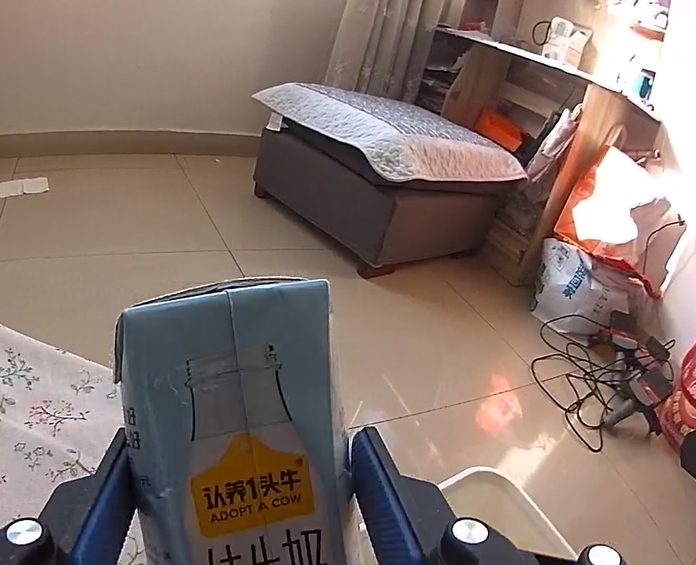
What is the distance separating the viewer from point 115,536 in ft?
0.25

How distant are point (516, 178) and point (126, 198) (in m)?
1.14

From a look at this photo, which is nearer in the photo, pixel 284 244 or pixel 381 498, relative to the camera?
pixel 381 498

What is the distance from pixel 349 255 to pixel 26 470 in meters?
1.08

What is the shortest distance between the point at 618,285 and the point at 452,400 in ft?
2.27

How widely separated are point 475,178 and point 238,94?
98.2cm

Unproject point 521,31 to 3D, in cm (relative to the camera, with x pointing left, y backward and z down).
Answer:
(-77.8, -172.2, -105.0)

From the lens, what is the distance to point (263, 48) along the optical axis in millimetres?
1631

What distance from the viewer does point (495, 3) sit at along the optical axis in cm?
175.1

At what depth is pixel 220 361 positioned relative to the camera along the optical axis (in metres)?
0.10

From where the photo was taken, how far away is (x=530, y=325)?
126.8cm

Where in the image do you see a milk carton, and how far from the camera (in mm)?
[250, 492], 95 mm

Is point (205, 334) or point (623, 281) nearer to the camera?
point (205, 334)

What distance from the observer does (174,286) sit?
3.169 feet

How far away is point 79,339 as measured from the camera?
74.6cm

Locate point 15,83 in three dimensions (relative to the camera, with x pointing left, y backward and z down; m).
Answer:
(1.082, -1.236, -0.726)

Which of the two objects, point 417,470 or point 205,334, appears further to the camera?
point 417,470

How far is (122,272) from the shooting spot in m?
0.95
